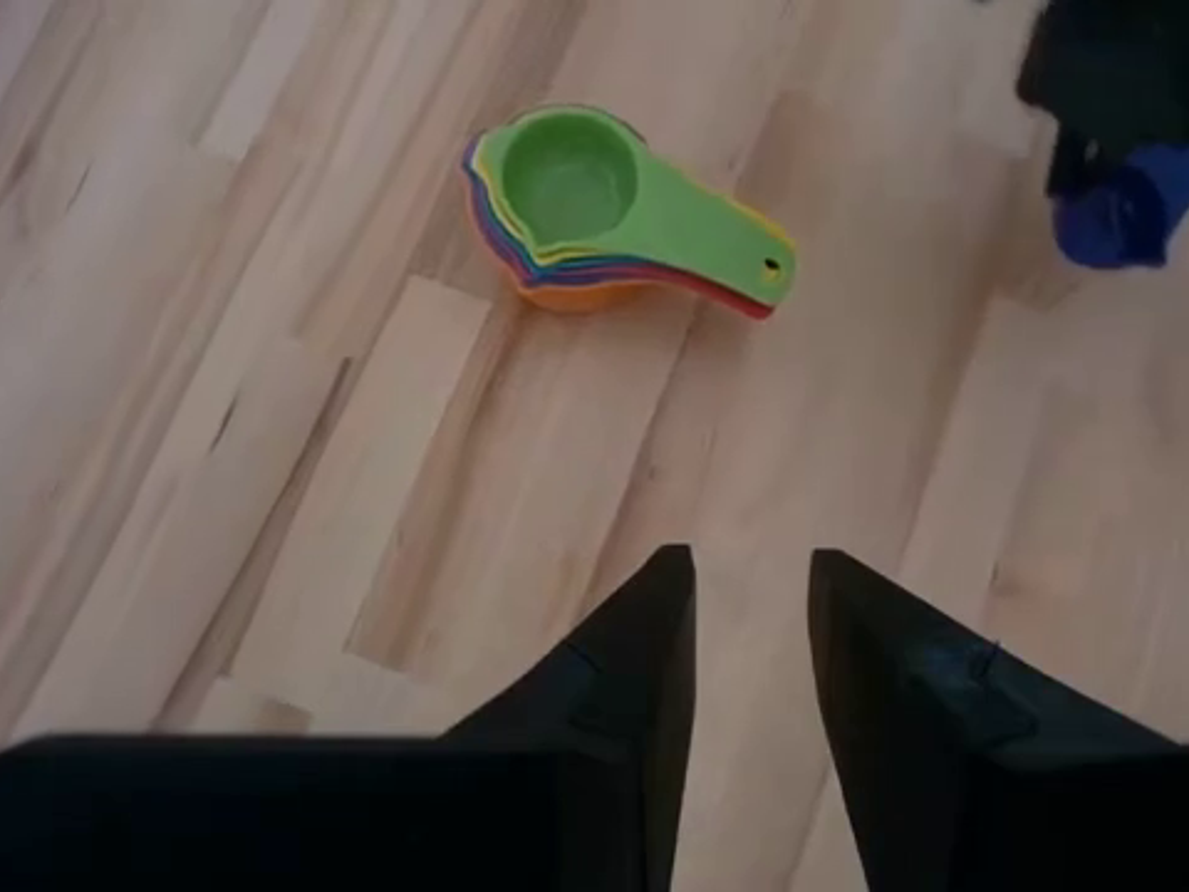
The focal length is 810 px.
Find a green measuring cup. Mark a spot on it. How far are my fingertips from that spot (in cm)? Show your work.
Where the fingertips would meet: pixel (765, 594), depth ≈ 11.0 cm
Green measuring cup: pixel (595, 196), depth ≈ 34.5 cm
Forward = object depth − fingertip depth = 34.5 − 11.0 = 23.5 cm
Right of the fingertips ≈ -5.1 cm
Down from the fingertips ≈ -13.0 cm
Straight-line distance = √(forward² + right² + down²) = √(23.5² + (-5.1)² + (-13.0)²) = 27.3 cm
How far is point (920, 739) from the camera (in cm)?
7.0
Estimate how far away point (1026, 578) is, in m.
0.40
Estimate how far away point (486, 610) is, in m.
0.37
